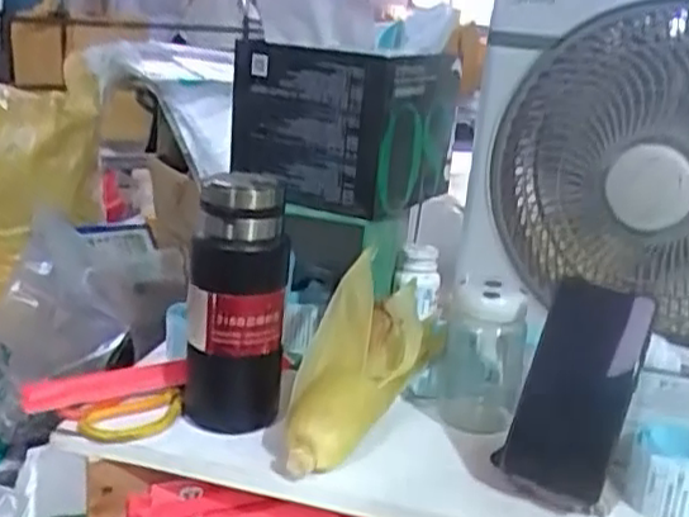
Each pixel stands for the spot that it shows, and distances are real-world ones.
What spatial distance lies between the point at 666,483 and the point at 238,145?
0.482 m

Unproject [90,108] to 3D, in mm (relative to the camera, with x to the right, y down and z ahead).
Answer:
(-494, -292, 1594)

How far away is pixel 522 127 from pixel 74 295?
889mm

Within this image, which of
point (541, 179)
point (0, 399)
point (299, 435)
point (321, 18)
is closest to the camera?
point (299, 435)

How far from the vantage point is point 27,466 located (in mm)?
1239

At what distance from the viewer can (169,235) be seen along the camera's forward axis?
1.804 metres

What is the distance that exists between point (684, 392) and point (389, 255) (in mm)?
327

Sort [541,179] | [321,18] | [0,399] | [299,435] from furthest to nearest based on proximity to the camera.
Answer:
[0,399]
[541,179]
[321,18]
[299,435]

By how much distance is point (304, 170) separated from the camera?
79.1cm

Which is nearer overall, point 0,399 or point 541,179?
point 541,179

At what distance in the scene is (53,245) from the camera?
60.51 inches

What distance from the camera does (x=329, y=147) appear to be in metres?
0.749

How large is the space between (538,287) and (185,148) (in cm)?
79.4

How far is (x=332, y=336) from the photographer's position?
69.2cm

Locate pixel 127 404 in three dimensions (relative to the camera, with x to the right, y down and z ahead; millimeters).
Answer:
(-188, 127, 709)

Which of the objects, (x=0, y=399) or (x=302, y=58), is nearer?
(x=302, y=58)

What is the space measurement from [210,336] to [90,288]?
810mm

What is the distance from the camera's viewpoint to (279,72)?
2.555ft

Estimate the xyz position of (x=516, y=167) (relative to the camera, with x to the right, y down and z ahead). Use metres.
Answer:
(0.185, -0.098, 0.889)

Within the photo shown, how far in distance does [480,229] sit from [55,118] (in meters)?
0.961

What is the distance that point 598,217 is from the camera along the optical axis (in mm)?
879

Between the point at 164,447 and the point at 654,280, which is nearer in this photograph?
the point at 164,447

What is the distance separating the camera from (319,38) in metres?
0.756
